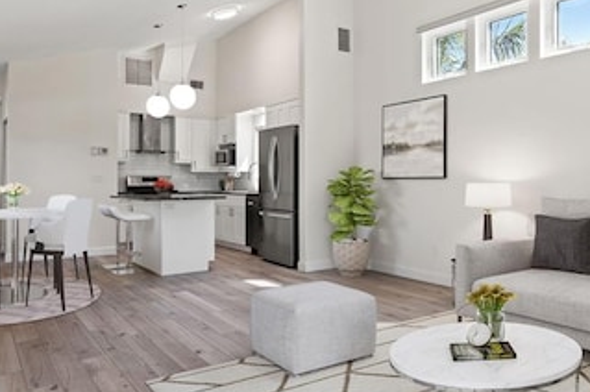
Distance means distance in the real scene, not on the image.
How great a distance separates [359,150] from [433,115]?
1.34m

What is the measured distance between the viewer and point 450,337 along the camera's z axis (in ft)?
8.83

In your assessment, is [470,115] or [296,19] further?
[296,19]

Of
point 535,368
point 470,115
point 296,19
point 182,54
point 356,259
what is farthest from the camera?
point 182,54

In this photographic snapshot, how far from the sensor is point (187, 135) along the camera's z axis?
9611 millimetres

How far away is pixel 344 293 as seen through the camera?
3.54 metres

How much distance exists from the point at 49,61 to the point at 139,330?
5.36m

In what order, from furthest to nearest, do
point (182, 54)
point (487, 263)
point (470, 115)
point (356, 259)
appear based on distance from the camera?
point (182, 54), point (356, 259), point (470, 115), point (487, 263)

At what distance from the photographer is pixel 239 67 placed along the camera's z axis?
30.0ft

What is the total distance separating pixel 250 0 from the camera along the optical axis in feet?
24.0

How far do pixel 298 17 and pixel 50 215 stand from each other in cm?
365

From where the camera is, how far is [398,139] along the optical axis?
614 cm

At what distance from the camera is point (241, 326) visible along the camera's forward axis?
437 centimetres

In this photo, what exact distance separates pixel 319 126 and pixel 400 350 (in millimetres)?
4377

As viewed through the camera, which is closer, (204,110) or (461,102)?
(461,102)

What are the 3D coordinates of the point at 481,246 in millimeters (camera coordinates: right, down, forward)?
(1395, 372, 4067)

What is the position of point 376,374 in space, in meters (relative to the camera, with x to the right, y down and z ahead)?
(0.48, 1.03, 3.25)

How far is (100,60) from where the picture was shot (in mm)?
8477

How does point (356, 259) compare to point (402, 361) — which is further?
point (356, 259)

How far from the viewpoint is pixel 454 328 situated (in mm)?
2840

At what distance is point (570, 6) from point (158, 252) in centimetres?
490

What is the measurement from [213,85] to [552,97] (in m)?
6.66

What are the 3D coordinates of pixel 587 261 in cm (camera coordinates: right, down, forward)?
(207, 46, 382)
